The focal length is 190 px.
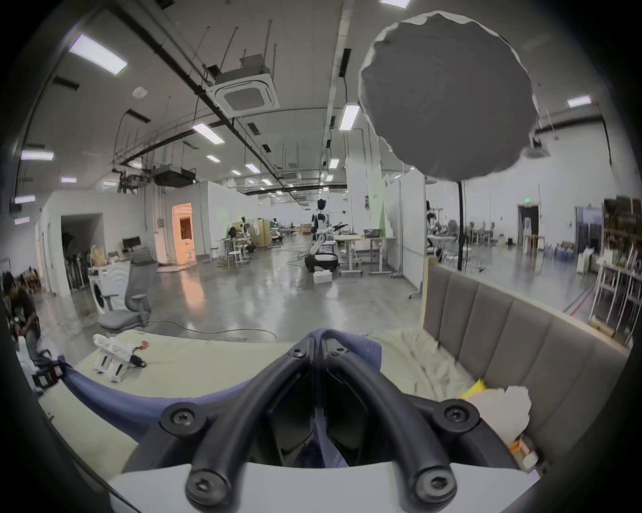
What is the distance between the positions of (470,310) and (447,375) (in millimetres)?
257

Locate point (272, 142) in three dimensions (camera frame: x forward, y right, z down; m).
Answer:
(6.685, -1.980, -4.664)

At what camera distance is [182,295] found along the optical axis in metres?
2.90

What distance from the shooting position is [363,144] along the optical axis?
5334 millimetres

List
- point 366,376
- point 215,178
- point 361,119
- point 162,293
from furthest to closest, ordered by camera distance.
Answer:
point 215,178
point 361,119
point 162,293
point 366,376

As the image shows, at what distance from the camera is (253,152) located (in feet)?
17.91

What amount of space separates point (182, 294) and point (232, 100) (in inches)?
139.98

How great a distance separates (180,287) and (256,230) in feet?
12.52

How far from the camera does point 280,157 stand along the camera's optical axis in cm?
727.5

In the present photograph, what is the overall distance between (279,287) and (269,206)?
4729 mm

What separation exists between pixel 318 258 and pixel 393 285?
160.3 centimetres

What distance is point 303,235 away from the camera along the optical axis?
6.96 metres

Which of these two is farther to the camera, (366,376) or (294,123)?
(294,123)

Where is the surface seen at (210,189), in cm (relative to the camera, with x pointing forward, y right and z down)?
(586.1, -402.9, -245.6)

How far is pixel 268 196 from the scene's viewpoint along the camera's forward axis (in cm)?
697.9

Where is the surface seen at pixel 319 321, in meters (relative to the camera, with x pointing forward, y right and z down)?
(2.010, -0.024, 0.709)

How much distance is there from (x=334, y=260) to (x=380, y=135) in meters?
3.17

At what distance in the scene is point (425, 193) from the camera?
210.0 centimetres

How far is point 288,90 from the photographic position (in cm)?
411.3

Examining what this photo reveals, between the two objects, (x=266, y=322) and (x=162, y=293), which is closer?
(x=266, y=322)

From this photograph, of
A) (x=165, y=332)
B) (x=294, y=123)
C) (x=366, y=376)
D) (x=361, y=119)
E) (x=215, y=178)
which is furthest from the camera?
(x=215, y=178)

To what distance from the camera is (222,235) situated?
6.40 metres
